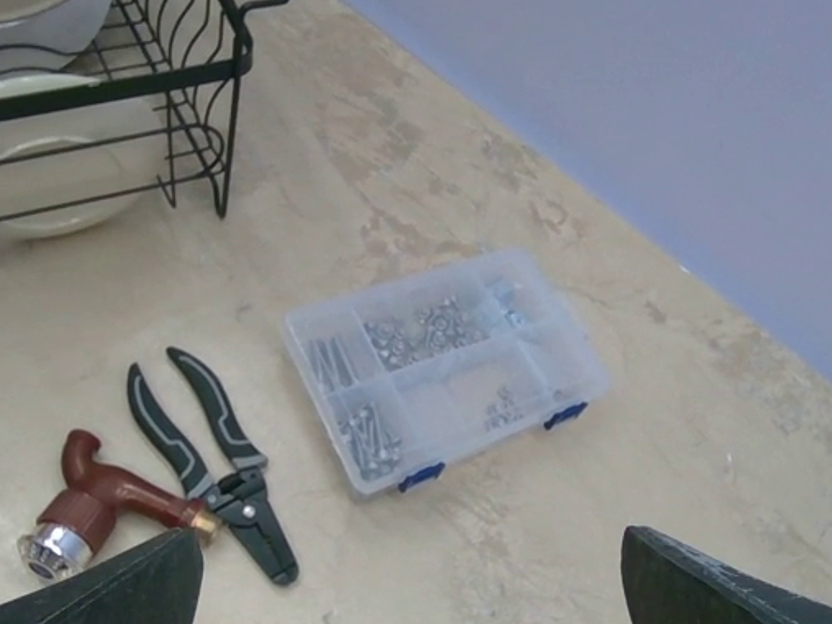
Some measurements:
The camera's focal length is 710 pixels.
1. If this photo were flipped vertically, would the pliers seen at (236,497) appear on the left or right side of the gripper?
Left
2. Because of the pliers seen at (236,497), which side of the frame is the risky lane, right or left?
Left
